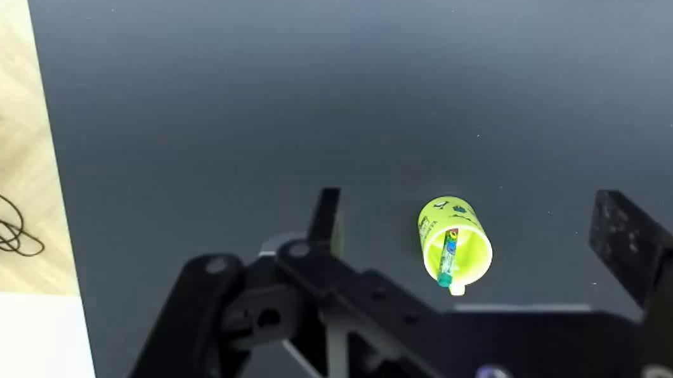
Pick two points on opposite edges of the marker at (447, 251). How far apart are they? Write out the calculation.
Physical span ≈ 7.5 cm
Opposite edges: (443, 287), (450, 229)
Span in the image = √((450 - 443)² + (287 - 229)²) = 58 px
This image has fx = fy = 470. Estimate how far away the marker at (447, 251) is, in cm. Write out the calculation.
Distance = focal length · physical span / span in the image = 470 · 7.5 / 58 = 60.8 cm
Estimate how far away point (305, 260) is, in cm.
11.2
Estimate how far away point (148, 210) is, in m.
0.662
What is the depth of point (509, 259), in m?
0.701
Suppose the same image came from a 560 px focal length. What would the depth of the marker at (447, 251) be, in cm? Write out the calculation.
Distance = focal length · physical span / span in the image = 560 · 7.5 / 58 = 72.4 cm
